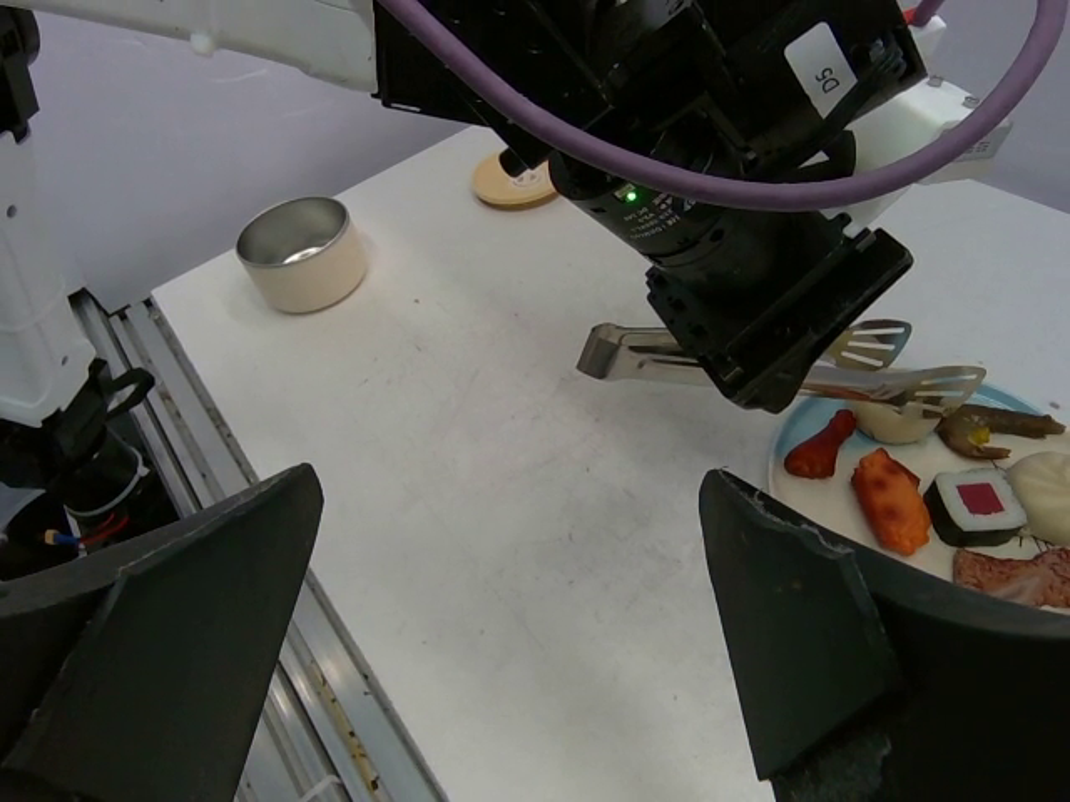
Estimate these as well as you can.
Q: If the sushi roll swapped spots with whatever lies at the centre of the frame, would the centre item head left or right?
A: Right.
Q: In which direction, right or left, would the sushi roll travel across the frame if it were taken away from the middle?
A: Right.
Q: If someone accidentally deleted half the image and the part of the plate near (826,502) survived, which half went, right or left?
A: Left.
